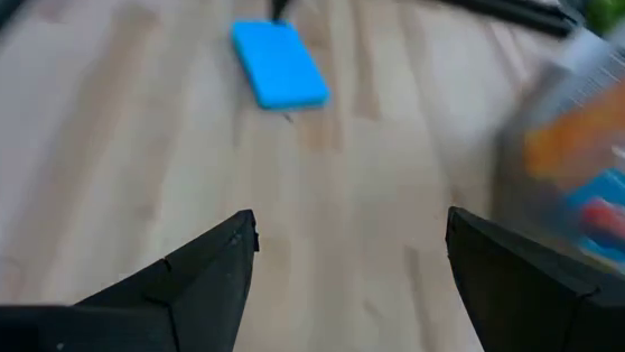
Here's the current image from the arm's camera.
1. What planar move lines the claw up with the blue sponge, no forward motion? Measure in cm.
Left by 5.3 cm; up by 2.9 cm
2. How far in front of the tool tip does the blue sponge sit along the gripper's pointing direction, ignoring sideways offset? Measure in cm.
Approximately 24.9 cm
